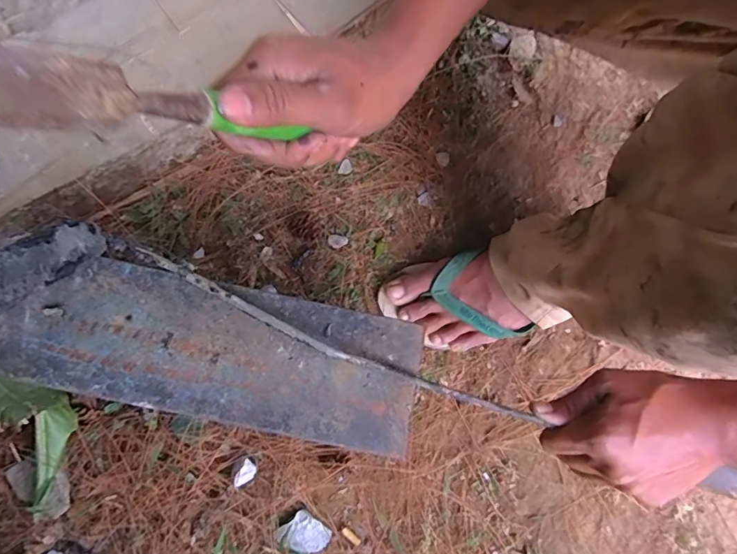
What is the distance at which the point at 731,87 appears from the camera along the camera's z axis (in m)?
0.201

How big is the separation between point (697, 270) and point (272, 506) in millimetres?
450

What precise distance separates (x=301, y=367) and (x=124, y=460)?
10.95 inches

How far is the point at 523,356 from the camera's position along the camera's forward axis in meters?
0.563

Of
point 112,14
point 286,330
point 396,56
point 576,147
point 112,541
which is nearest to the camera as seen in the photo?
point 396,56

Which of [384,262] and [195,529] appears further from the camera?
[384,262]

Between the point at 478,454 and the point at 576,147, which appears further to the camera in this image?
the point at 576,147

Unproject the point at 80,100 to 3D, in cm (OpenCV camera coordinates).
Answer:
(-12.6, -7.7, 20.5)

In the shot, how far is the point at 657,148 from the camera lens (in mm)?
269

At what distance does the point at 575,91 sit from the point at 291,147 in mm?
506

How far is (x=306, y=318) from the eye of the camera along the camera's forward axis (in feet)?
1.172

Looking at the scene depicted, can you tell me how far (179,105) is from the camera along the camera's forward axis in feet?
0.780

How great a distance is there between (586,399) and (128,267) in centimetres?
36.2

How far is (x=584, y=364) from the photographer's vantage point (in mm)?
562

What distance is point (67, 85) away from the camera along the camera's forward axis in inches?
7.82

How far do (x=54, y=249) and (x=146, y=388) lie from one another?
11.3 cm

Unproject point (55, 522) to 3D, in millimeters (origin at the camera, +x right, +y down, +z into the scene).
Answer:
(-320, 251, 466)

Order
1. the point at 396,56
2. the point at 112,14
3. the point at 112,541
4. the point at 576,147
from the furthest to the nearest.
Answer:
the point at 576,147
the point at 112,14
the point at 112,541
the point at 396,56

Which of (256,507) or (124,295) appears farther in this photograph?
(256,507)

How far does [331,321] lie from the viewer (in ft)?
1.173

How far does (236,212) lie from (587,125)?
470 mm

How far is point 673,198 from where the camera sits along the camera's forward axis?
0.789ft

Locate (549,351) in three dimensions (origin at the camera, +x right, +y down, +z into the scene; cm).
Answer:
(21.3, 8.8, 56.6)
